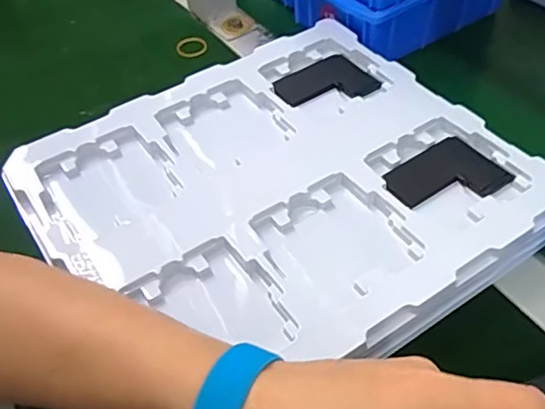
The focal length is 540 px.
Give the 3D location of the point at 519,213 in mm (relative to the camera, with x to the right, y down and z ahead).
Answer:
(164, 7, 359)

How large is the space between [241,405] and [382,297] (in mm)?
138

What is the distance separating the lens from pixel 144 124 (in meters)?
0.443

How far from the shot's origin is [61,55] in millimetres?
577

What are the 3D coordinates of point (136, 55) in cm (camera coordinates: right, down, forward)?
(-14.0, -15.1, 57.2)

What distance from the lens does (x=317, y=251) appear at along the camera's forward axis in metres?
0.358

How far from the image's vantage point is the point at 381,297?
32.1 centimetres

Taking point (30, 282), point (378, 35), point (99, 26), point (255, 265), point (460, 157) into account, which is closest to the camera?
point (30, 282)

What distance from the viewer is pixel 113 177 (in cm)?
41.2

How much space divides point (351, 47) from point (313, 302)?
271 mm

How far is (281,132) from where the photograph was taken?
1.435 feet

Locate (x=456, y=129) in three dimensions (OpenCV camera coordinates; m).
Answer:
(0.142, -0.056, 0.427)

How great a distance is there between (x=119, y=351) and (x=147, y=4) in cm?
49.3

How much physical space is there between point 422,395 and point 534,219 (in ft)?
0.677

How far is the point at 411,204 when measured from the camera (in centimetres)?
38.1

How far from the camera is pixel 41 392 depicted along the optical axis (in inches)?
10.30

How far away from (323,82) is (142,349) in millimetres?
315

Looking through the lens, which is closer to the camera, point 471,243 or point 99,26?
point 471,243

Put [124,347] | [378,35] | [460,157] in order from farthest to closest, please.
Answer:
[378,35] → [460,157] → [124,347]

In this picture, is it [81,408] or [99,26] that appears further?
[99,26]

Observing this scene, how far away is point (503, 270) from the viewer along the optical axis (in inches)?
14.32

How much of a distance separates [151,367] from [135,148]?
0.236 metres
